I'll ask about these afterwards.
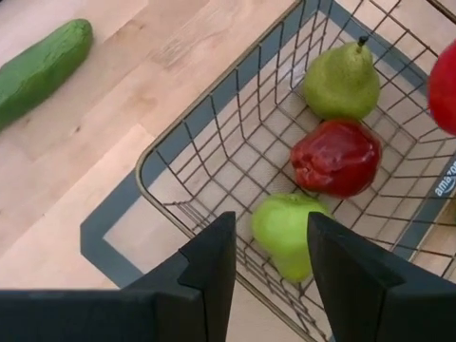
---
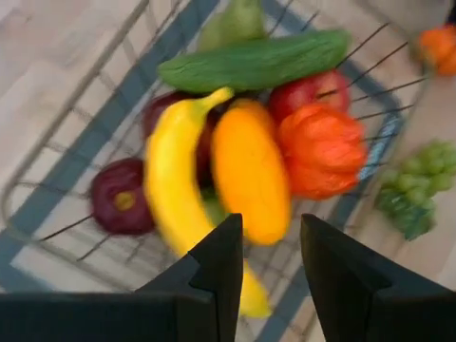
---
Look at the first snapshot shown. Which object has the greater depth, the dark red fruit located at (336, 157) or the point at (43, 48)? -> the point at (43, 48)
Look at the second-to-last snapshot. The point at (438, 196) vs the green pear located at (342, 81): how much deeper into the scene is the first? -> 6.3 cm
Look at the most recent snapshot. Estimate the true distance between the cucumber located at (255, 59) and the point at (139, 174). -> 13.1 cm
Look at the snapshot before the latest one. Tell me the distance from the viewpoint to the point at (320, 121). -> 35.5 cm
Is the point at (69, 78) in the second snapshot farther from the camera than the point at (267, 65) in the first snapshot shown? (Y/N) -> N
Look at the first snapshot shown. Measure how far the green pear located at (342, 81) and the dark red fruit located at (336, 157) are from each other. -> 7.8 cm
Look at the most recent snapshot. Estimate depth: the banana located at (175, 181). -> 21.9 cm
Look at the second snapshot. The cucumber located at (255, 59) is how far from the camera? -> 25.1 cm
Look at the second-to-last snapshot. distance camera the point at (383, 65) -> 37.7 cm
